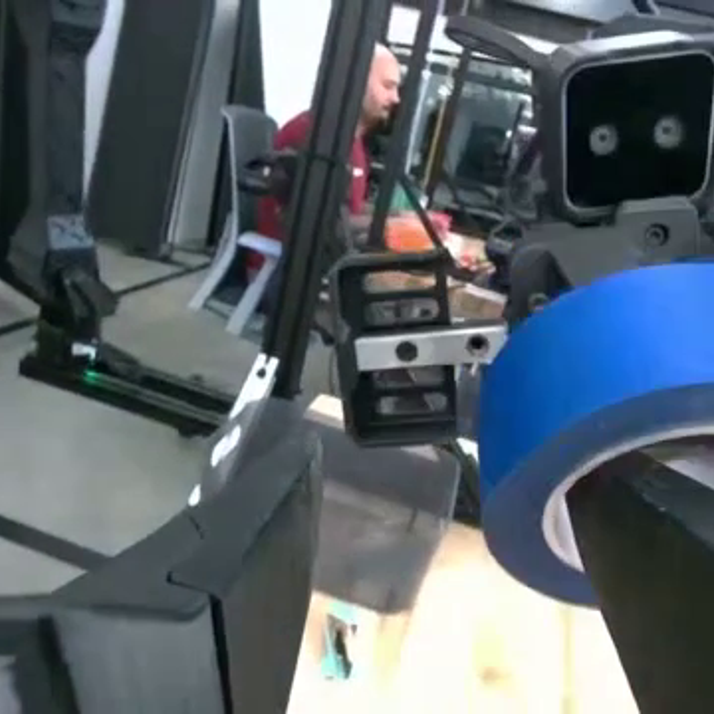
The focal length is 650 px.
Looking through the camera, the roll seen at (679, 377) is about 8 cm away.
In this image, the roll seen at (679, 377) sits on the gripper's right.
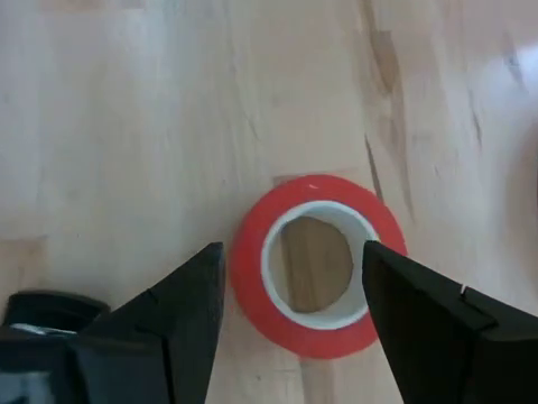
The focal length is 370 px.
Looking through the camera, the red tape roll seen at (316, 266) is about 15 cm away.
